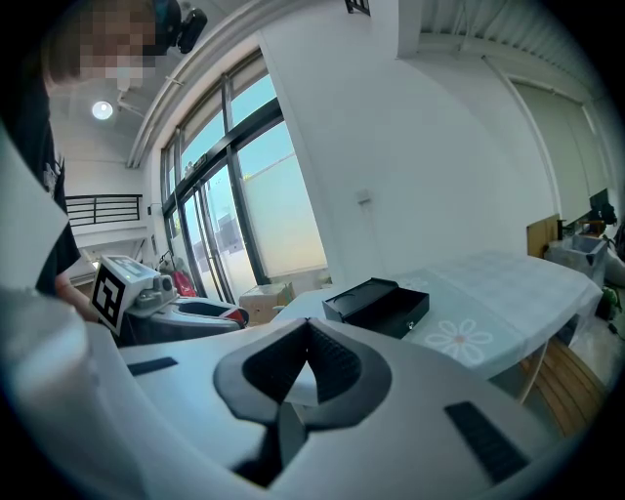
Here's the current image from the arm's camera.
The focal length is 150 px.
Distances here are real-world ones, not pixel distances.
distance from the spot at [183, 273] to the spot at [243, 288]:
122.9 cm
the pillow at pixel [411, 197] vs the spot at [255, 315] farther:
pillow not found
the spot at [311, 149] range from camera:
99.3 cm
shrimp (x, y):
not visible
